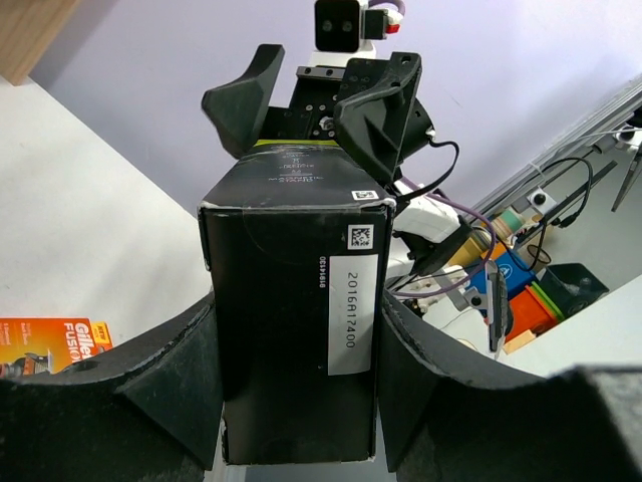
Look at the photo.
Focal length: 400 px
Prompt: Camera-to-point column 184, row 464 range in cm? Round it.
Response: about 9 cm

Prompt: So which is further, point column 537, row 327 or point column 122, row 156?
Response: point column 537, row 327

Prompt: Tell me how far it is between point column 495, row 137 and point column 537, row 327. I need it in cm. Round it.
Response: about 200 cm

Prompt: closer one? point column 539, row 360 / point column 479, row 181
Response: point column 479, row 181

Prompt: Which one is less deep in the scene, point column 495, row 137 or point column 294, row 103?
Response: point column 294, row 103

